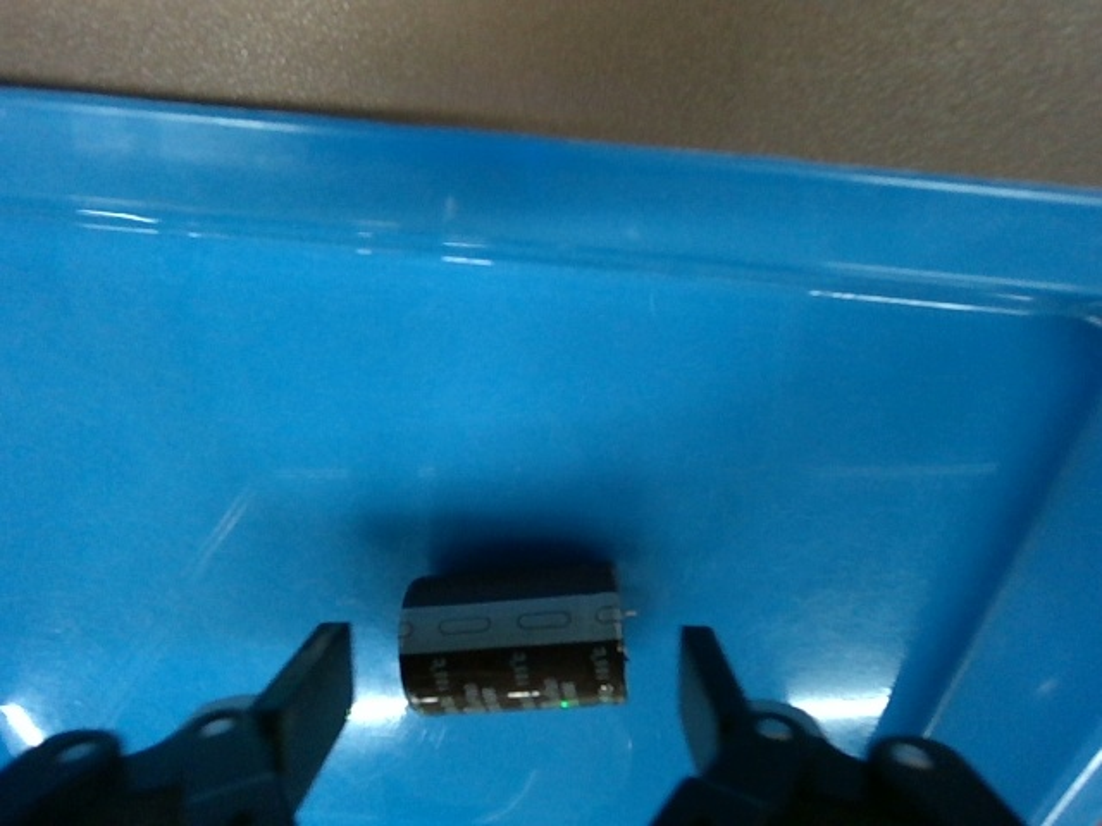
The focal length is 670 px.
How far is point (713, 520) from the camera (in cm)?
15.1
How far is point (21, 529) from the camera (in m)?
0.155
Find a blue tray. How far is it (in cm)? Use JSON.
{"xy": [519, 345], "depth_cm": 13.1}
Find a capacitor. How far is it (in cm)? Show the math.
Location: (515, 647)
Edges: (400, 646), (623, 628)
Size in pixels = √((623 − 400)² + (646 − 628)²) = 224 px
Physical size ≈ 4.6 cm
Depth = focal length × physical size ÷ size in pixels = 670 × 4.6 ÷ 224 = 13.8 cm
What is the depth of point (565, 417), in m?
0.139
